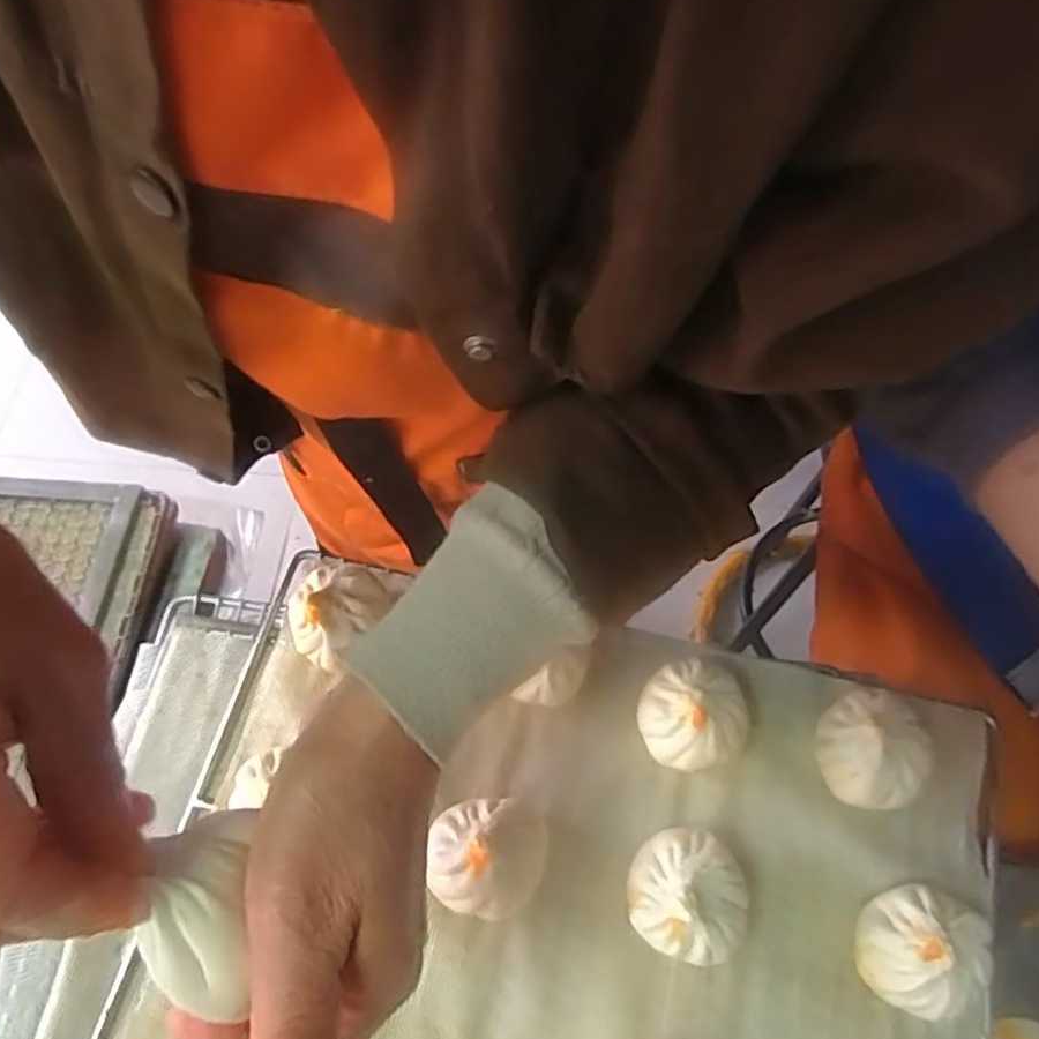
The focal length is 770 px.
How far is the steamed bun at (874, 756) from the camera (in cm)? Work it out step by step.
Opposite edges: (871, 687), (871, 811)
Real size ≈ 6.0 cm
Size in pixels = 811 - 687 = 124 px
Distance from the camera = focal length · real size / size in pixels = 770 · 6.0 / 124 = 37.3 cm
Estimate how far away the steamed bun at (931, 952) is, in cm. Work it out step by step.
Opposite edges: (923, 883), (923, 1020)
Real size ≈ 5.9 cm
Size in pixels = 1020 - 883 = 137 px
Distance from the camera = focal length · real size / size in pixels = 770 · 5.9 / 137 = 33.2 cm
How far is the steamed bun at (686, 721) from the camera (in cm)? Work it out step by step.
Opposite edges: (693, 656), (693, 772)
Real size ≈ 5.8 cm
Size in pixels = 772 - 656 = 116 px
Distance from the camera = focal length · real size / size in pixels = 770 · 5.8 / 116 = 38.5 cm
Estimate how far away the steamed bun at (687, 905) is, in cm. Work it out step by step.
Opposite edges: (689, 826), (690, 965)
Real size ≈ 6.3 cm
Size in pixels = √((690 - 689)² + (965 - 826)²) = 139 px
Distance from the camera = focal length · real size / size in pixels = 770 · 6.3 / 139 = 34.9 cm
